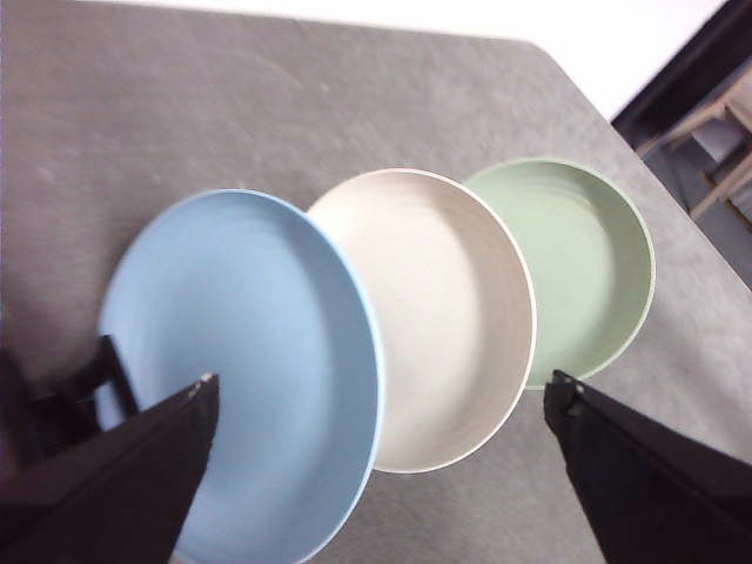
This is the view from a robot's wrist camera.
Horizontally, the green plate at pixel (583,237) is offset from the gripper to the right.
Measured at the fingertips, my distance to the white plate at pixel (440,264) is 24.0 centimetres.
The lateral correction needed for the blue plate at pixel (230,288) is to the left.
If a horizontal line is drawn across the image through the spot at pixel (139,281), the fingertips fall below it.
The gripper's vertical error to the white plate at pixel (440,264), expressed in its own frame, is 4.5 centimetres down.
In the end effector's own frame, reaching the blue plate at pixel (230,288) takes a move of 9.2 centimetres left, 4.3 centimetres down and 18.2 centimetres forward.
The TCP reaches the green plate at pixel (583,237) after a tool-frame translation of 17.4 centimetres right, 5.5 centimetres down and 33.7 centimetres forward.
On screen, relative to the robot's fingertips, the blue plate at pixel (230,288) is higher.
